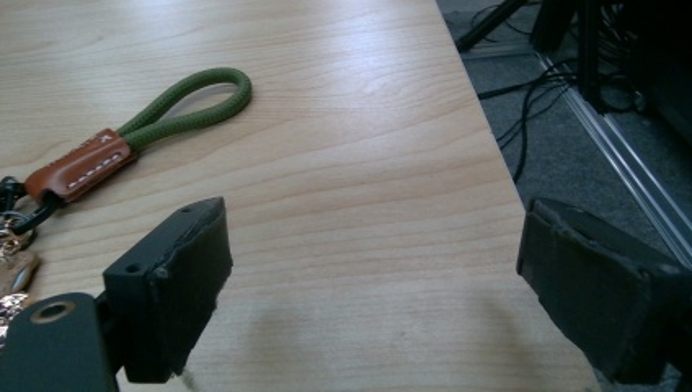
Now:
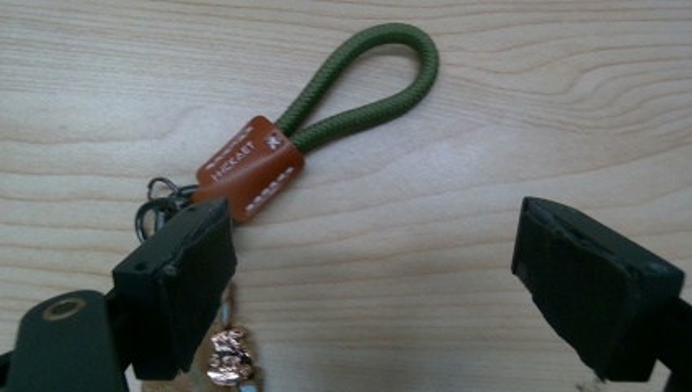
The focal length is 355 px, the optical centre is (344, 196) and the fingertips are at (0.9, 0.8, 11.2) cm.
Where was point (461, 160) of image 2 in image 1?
[271, 143]
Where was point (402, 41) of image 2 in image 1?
[224, 79]
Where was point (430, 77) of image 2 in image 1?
[243, 94]
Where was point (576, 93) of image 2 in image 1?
[367, 91]
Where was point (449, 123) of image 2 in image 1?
[263, 122]
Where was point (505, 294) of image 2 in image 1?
[312, 236]
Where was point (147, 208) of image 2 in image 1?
out of view
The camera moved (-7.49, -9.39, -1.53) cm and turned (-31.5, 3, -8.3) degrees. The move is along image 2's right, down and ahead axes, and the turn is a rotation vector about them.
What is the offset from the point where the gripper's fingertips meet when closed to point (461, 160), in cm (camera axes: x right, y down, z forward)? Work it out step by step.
Match in image 1: (271, 143)
Lens distortion: small
Corrected for the turn = (271, 143) rotated by (31.5, -3, 8.3) degrees = (254, -121)
Shift in y = -121 - 160 = -281 px
Pixels from centre = -121 - 196 = -317 px
Depth = (focal length * move down - pixels from centre * move ahead) / shift = (355 * (-9.39) - (-317) * (-1.53)) / (-281) = (-3333.45 - 485.01) / (-281) = -3818.46 / (-281) = 13.6 cm
Right of the camera = (x - centre x) * depth / focal length = (461 - 344) * 13.6 / 355 = 4.5 cm
Down from the camera = (y - centre y) * depth / focal length = (160 - 196) * 13.6 / 355 = -1.4 cm
From the fingertips = (right, down, depth) - fingertips = (4.5, -1.4, 13.6) - (0.9, 0.8, 11.2) = (3.6, -2.2, 2.4) cm
Between the fingers? no
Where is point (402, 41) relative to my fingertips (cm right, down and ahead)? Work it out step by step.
Match in image 1: (224, 79)
Lens distortion: small
Corrected for the turn = (224, 79) rotated by (31.5, -3, 8.3) degrees = (183, -264)
Shift in y = -264 - 41 = -305 px
Pixels from centre = -264 - 196 = -460 px
Depth = (focal length * move down - pixels from centre * move ahead) / shift = (355 * (-9.39) - (-460) * (-1.53)) / (-305) = (-3333.45 - 703.8) / (-305) = -4037.25 / (-305) = 13.2 cm
Right of the camera = (x - centre x) * depth / focal length = (402 - 344) * 13.2 / 355 = 2.2 cm
Down from the camera = (y - centre y) * depth / focal length = (41 - 196) * 13.2 / 355 = -5.8 cm
From the fingertips = (right, down, depth) - fingertips = (2.2, -5.8, 13.2) - (0.9, 0.8, 11.2) = (1.3, -6.6, 2.0) cm
Between the fingers? no
